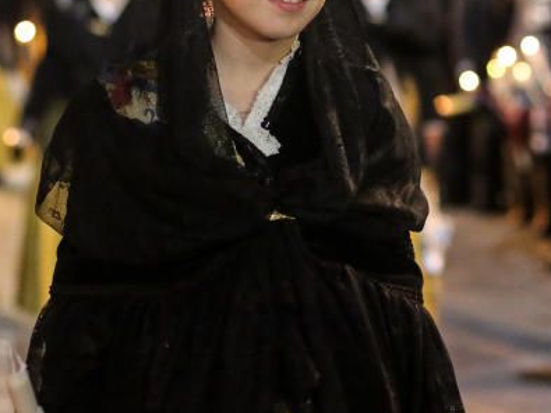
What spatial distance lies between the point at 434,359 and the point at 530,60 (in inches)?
474

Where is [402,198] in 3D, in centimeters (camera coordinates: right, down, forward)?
(24, -1, 401)

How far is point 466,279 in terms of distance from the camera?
47.7ft

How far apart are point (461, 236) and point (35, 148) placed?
163 inches

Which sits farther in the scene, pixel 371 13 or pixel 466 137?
pixel 466 137

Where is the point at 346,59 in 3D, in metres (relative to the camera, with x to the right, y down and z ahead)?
(0.14, -0.28, 4.10)

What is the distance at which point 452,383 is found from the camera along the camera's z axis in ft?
13.2

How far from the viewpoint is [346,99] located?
4020 millimetres

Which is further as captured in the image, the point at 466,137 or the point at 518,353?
the point at 466,137

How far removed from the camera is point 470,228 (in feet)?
58.8

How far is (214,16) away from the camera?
406 centimetres

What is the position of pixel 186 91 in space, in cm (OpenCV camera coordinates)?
(-16, -21, 392)

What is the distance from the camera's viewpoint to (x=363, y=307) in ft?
12.9

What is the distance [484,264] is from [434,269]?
539 centimetres

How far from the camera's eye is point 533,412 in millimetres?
9664

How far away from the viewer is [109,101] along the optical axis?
4.01 metres

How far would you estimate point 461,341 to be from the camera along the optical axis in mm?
11845

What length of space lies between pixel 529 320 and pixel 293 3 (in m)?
9.00

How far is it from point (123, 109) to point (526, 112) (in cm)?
1265

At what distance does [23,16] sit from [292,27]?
15.9m
